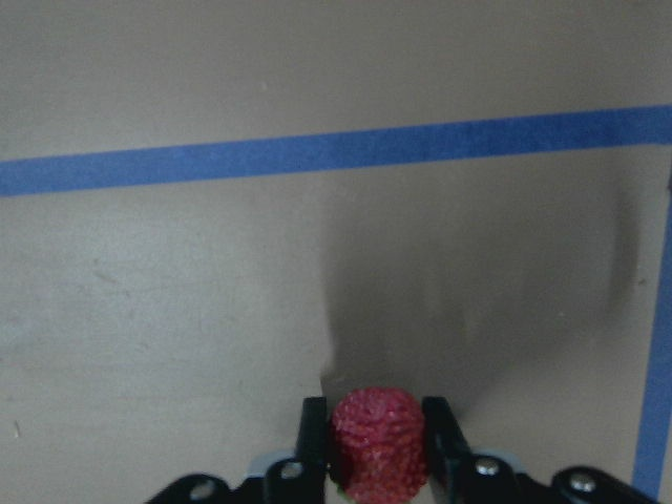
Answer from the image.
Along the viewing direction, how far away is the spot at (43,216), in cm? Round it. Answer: 14 centimetres.
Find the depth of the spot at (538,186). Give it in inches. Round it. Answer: 5 inches.
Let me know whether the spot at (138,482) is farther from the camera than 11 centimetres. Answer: Yes.
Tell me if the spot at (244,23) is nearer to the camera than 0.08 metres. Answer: No.
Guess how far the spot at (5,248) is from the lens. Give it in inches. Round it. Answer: 6 inches.
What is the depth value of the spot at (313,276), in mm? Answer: 148 millimetres.
